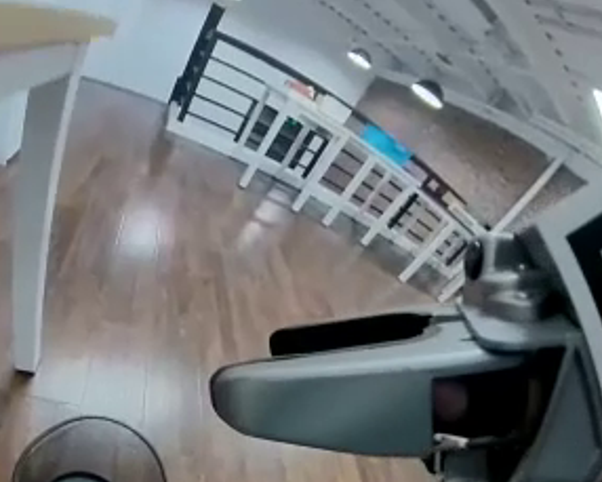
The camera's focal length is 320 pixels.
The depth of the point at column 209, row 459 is 67.0 cm.
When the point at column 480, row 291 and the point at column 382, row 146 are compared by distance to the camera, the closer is the point at column 480, row 291.
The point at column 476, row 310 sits 13.2 cm from the camera.
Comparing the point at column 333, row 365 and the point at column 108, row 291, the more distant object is the point at column 108, row 291.
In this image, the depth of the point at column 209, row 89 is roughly 295.9 cm.
